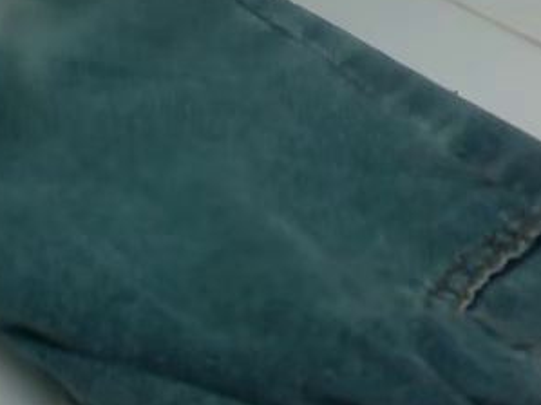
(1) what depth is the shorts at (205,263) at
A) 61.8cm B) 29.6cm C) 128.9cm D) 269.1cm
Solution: B) 29.6cm
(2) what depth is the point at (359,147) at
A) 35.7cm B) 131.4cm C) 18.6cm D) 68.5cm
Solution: A) 35.7cm
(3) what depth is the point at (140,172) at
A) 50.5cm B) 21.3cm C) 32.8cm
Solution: C) 32.8cm
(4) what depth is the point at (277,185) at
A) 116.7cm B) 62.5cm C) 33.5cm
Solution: C) 33.5cm
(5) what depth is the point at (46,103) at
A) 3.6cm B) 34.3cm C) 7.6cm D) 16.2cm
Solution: B) 34.3cm
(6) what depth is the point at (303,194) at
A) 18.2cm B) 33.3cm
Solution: B) 33.3cm
